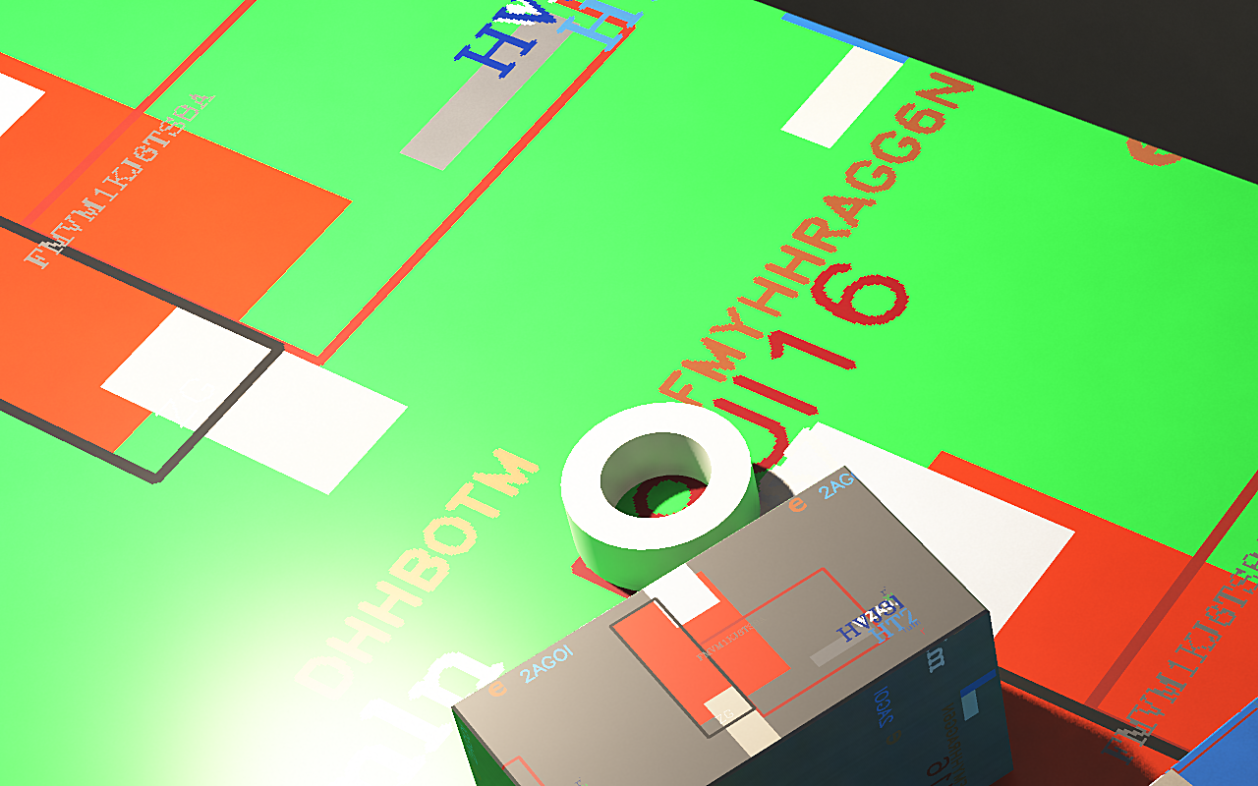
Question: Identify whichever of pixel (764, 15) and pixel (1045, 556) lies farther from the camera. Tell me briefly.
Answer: The farther one is pixel (764, 15).

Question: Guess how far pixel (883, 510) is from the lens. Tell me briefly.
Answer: That's 39.9 inches.

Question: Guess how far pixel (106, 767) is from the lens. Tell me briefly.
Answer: It's 42.9 inches away.

